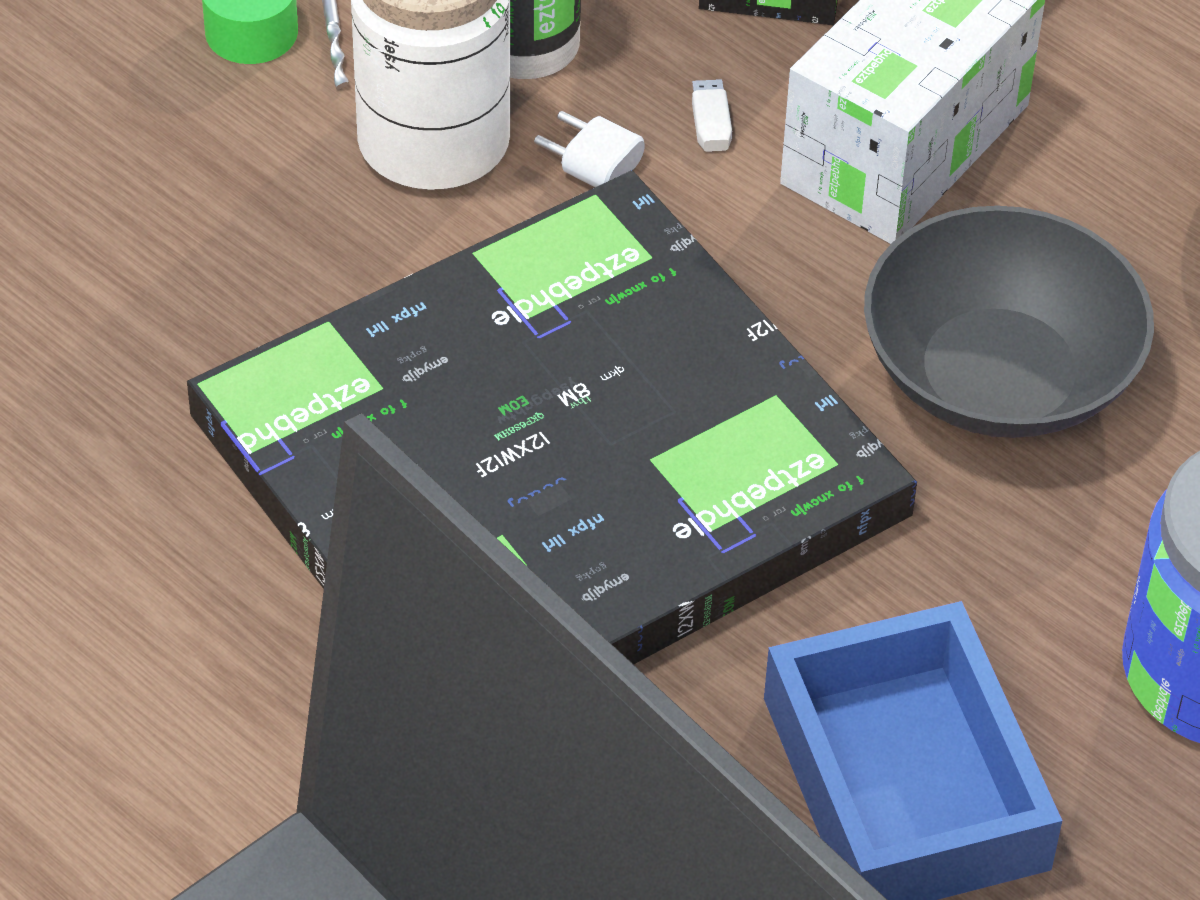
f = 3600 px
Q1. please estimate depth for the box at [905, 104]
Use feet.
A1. Around 5 feet.

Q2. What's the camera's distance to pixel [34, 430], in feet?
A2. The camera is 5 feet from pixel [34, 430].

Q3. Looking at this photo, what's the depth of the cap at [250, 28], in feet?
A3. Somewhere near 6 feet.

